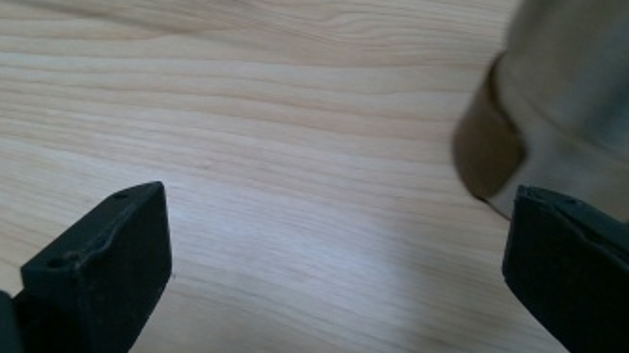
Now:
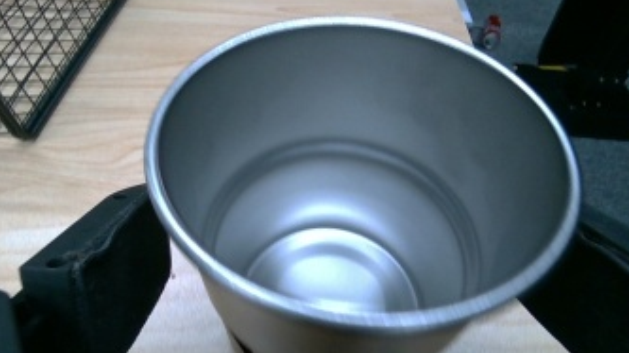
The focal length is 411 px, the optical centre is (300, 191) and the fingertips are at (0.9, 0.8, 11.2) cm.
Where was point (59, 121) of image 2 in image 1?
out of view
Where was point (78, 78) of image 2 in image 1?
out of view
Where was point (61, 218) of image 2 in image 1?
[283, 58]
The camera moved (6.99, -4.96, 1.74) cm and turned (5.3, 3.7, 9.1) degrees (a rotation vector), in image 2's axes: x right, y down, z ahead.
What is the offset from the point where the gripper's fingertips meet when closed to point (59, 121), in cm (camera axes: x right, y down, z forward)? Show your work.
Same point in image 1: out of view, so can't triangulate
Depth ≈ 19.9 cm
Right of the camera = (x − centre x) × depth ÷ focal length = (59 − 300) × 19.9 ÷ 411 = -11.7 cm
Down from the camera = (y − centre y) × depth ÷ focal length = (121 − 191) × 19.9 ÷ 411 = -3.4 cm
From the fingertips = (right, down, depth) − fingertips = (-11.7, -3.4, 19.9) − (0.9, 0.8, 11.2) = (-12.6, -4.2, 8.7) cm
Would closing now pinch that exact spot? no
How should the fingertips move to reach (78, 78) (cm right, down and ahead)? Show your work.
Same point in image 1: out of view, so can't triangulate
Depth ≈ 22.1 cm
Right of the camera = (x − centre x) × depth ÷ focal length = (78 − 300) × 22.1 ÷ 411 = -11.9 cm
Down from the camera = (y − centre y) × depth ÷ focal length = (78 − 191) × 22.1 ÷ 411 = -6.1 cm
From the fingertips = (right, down, depth) − fingertips = (-11.9, -6.1, 22.1) − (0.9, 0.8, 11.2) = (-12.8, -6.9, 10.9) cm
Would closing now pinch that exact spot? no
